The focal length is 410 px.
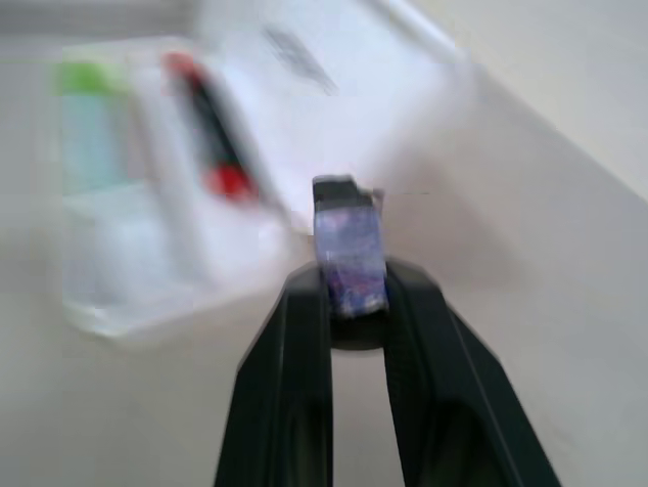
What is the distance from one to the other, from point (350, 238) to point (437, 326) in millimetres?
29

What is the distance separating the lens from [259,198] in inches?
7.97

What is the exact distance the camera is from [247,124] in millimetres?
238

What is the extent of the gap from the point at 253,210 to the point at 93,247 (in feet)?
0.244

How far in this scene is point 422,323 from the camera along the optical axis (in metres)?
0.067

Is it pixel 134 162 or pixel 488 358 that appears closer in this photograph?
pixel 488 358

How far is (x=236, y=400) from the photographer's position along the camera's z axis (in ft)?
0.200

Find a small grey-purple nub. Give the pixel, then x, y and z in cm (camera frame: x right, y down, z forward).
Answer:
(350, 244), at (0.6, 0.0, 8.7)

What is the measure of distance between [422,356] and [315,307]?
0.019 metres

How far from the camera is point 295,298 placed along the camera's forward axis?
0.072 metres

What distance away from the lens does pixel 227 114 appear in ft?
0.798

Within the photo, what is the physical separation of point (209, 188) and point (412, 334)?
0.529 ft

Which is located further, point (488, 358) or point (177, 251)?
point (177, 251)

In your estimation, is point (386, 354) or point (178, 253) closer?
point (386, 354)

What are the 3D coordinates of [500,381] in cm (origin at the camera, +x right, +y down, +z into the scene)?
(2.7, 2.1, 6.2)

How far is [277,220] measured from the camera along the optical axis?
19.4cm

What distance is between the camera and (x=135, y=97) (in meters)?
0.247

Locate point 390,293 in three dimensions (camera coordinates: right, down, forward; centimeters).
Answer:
(1.3, 1.0, 7.8)
